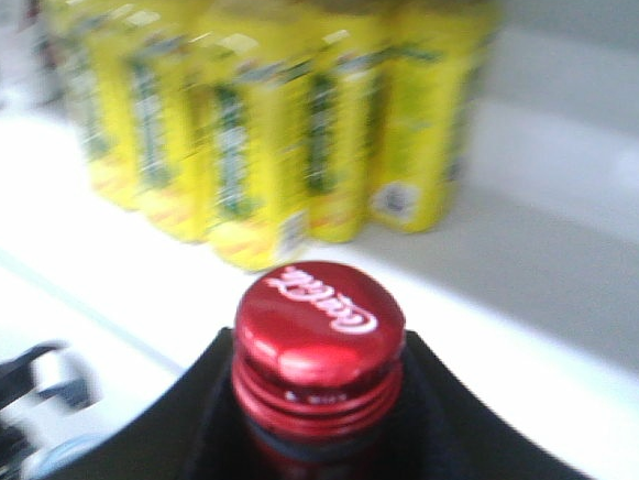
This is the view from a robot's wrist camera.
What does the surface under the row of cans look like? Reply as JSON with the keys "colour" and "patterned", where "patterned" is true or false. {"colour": "white", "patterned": false}
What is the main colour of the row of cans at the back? The cans at the back are mainly yellow.
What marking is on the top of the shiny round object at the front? It has the Coca-Cola name written on it in white script.
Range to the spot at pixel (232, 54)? About 0.297 metres.
